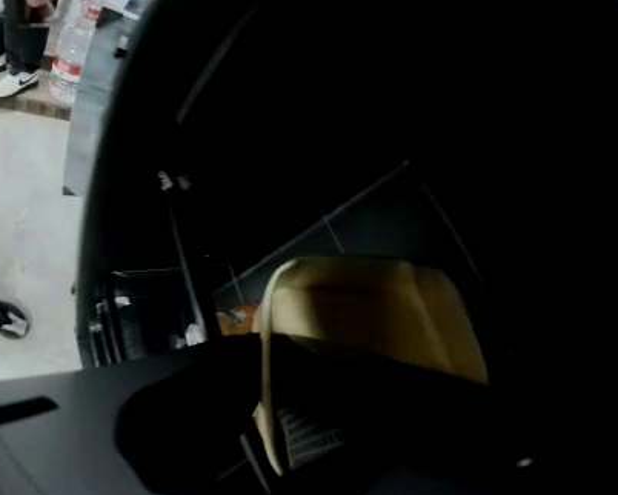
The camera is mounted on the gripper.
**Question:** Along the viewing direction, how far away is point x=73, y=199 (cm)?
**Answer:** 65.9

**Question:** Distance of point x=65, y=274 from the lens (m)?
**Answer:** 0.586

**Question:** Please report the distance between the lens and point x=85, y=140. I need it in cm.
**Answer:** 50.8

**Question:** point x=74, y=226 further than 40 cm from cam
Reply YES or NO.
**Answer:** YES

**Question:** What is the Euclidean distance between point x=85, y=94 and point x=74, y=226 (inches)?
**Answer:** 21.6

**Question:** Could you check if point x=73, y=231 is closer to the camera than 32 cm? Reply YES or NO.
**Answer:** NO

